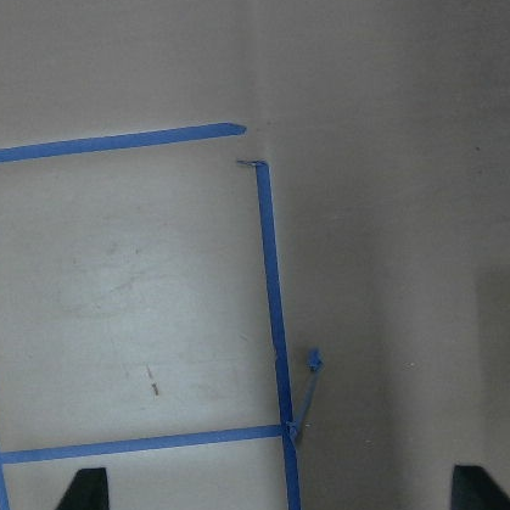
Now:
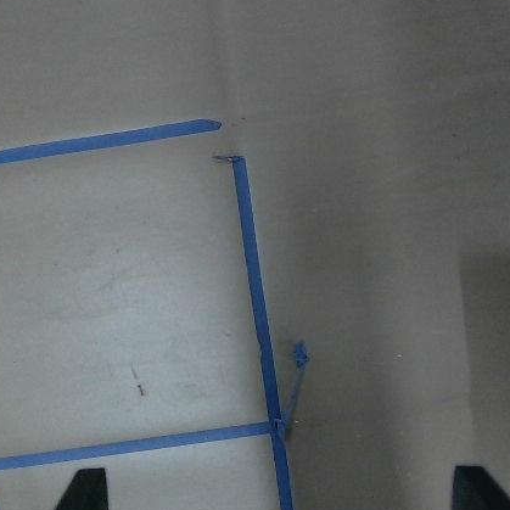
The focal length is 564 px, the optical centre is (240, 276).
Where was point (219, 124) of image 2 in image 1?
[244, 128]
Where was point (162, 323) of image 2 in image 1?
[179, 324]
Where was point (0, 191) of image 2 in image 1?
[21, 187]
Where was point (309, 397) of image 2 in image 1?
[322, 402]
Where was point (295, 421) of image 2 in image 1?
[306, 425]
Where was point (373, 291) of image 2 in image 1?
[389, 300]
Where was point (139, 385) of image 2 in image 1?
[154, 384]
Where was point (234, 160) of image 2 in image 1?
[257, 164]
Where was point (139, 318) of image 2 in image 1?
[156, 318]
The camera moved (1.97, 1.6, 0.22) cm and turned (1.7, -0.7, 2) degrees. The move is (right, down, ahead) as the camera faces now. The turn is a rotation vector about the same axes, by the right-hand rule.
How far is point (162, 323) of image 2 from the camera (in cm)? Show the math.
Same point in image 1: (179, 324)
Lens distortion: small
Corrected for the turn = (179, 324) rotated by (-1.7, 0.7, -2) degrees = (188, 343)
Parallax in x = 188 − 162 = 26 px
Pixels from centre = 188 − 240 = -52 px
Depth = (focal length × move right − pixels from centre × move ahead) ÷ parallax = (564 × 1.97 − (-52) × 0.22) ÷ 26 = (1111.08 − (-11.44)) ÷ 26 = 1122.52 ÷ 26 = 43.2 cm
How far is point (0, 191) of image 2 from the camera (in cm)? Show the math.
Same point in image 1: (21, 187)
Lens distortion: small
Corrected for the turn = (21, 187) rotated by (-1.7, 0.7, -2) degrees = (27, 212)
Parallax in x = 27 − 0 = 27 px
Pixels from centre = 27 − 240 = -213 px
Depth = (focal length × move right − pixels from centre × move ahead) ÷ parallax = (564 × 1.97 − (-213) × 0.22) ÷ 27 = (1111.08 − (-46.86)) ÷ 27 = 1157.94 ÷ 27 = 42.9 cm
